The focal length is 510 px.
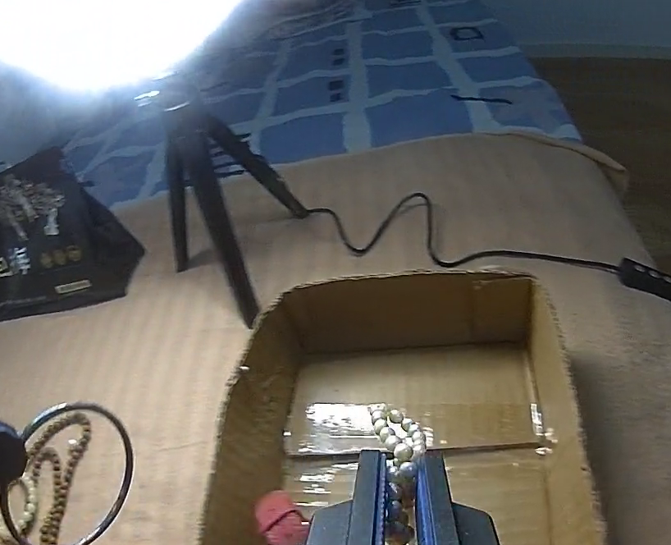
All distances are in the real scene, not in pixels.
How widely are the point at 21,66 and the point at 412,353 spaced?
351mm

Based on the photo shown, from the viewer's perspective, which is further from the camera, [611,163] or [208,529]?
[611,163]

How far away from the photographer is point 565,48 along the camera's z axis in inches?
56.96

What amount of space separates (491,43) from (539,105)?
27.8 cm

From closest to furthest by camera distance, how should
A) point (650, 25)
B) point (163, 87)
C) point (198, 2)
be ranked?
point (198, 2), point (163, 87), point (650, 25)

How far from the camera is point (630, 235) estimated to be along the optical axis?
1.241ft

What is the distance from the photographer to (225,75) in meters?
0.909

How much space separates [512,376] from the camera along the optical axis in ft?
0.959

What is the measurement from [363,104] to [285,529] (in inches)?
22.67

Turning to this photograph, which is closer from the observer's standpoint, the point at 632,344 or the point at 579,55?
the point at 632,344

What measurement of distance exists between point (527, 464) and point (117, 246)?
404mm

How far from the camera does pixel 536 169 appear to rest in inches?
18.04

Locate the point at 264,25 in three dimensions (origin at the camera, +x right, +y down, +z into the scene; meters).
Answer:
(-0.163, -0.537, 0.994)

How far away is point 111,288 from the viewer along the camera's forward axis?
457 mm

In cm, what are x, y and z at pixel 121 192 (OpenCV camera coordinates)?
(-29.6, -11.5, 64.9)

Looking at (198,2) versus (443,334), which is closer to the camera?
(198,2)

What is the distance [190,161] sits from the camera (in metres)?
0.356

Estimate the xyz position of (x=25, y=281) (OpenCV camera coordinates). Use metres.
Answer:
(-0.332, -0.001, 0.465)

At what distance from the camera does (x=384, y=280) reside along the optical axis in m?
0.298

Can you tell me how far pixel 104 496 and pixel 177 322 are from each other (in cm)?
16.0

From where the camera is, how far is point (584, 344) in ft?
1.008

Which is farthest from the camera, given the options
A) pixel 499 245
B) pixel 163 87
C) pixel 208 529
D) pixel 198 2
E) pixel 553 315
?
pixel 499 245

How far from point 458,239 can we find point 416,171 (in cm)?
11.3
